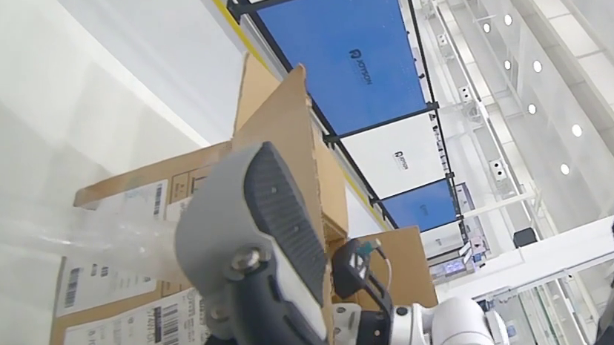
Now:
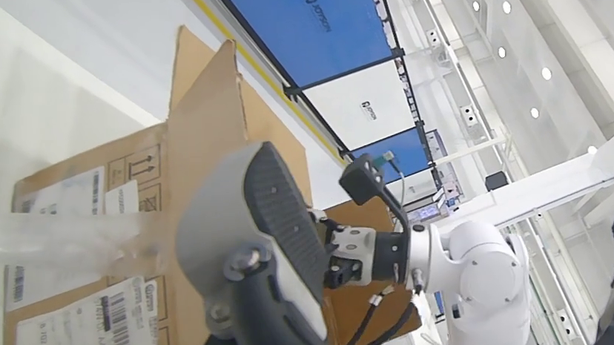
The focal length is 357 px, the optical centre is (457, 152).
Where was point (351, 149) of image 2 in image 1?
[381, 198]
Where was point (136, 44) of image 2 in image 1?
[196, 88]
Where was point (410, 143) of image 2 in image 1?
[439, 194]
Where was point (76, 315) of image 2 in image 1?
[127, 324]
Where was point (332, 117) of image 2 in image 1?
[365, 165]
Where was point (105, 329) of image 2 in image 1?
[156, 340]
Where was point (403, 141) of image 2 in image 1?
[432, 192]
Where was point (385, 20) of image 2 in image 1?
[421, 76]
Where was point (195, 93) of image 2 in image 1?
[265, 115]
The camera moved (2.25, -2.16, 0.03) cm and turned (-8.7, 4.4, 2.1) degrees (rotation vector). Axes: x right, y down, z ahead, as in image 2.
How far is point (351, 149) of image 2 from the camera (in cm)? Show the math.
Same point in image 1: (381, 198)
Lens distortion: small
Without the rotation = (381, 198) rotated by (8.7, -4.4, -2.1) degrees = (353, 147)
Disparity in x = 353 - 351 = 2 px, too small to triangulate
Estimated depth ≈ 434.9 cm
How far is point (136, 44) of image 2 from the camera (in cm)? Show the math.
Same point in image 1: (196, 88)
Lens distortion: too large to triangulate
Estimated depth ≈ 143.7 cm
